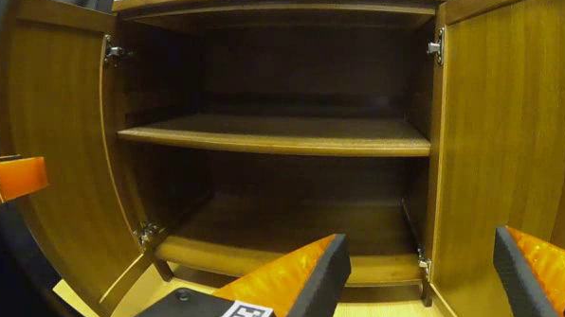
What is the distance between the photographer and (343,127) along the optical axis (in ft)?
1.838

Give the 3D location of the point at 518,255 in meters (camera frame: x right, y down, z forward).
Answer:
(0.092, 0.054, 0.094)

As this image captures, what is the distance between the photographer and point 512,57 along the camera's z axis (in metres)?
0.181

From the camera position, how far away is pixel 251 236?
27.62 inches

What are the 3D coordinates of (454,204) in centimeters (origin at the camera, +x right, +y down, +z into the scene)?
(21.5, 7.7, 34.3)

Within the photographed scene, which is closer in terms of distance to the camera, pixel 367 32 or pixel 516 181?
pixel 516 181

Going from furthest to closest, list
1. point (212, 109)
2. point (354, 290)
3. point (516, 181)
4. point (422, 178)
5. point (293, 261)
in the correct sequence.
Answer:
point (212, 109) → point (354, 290) → point (422, 178) → point (516, 181) → point (293, 261)

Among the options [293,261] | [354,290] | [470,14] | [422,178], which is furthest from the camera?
[354,290]

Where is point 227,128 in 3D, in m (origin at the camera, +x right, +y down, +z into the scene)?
(-0.107, -0.060, 0.574)

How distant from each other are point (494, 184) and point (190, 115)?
0.685 m

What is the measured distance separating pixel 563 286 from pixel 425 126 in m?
0.427

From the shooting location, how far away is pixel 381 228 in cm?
68.8

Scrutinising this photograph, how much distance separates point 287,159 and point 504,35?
2.317 ft

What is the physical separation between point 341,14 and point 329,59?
28.8 cm

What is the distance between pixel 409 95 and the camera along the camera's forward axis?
1.963 feet

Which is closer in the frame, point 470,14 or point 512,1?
point 512,1

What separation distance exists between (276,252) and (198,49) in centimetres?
59.8

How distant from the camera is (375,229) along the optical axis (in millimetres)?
684

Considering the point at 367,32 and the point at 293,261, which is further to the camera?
the point at 367,32

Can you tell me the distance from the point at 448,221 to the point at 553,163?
244mm

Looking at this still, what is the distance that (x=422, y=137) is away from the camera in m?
0.443

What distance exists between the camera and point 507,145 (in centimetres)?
20.7

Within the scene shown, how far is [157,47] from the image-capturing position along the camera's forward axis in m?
0.602
